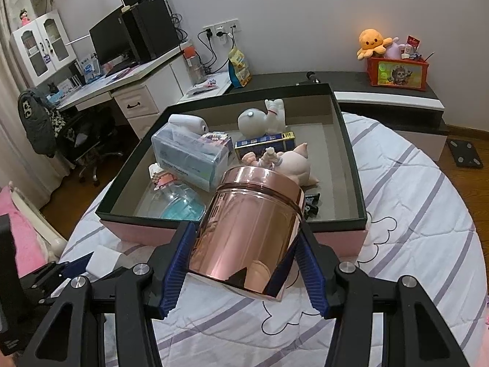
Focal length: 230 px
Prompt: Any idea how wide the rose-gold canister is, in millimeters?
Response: Around 43mm

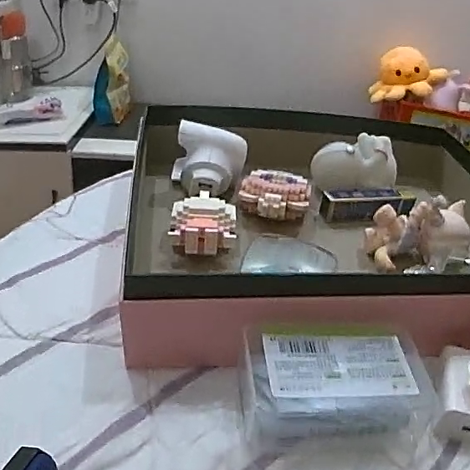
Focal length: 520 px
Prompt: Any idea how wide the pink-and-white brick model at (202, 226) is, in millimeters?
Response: Around 41mm

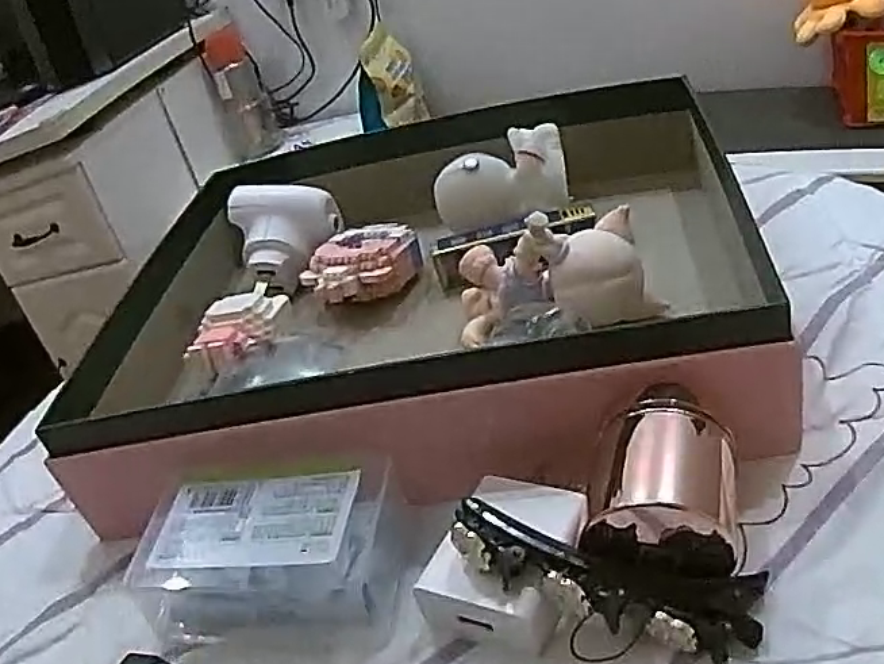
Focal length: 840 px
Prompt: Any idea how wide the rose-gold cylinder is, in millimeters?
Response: Around 42mm

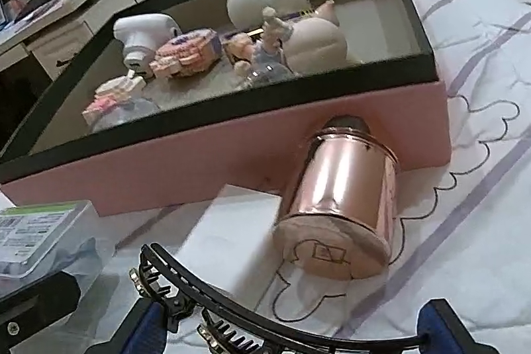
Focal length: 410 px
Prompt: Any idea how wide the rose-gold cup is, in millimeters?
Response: Around 40mm

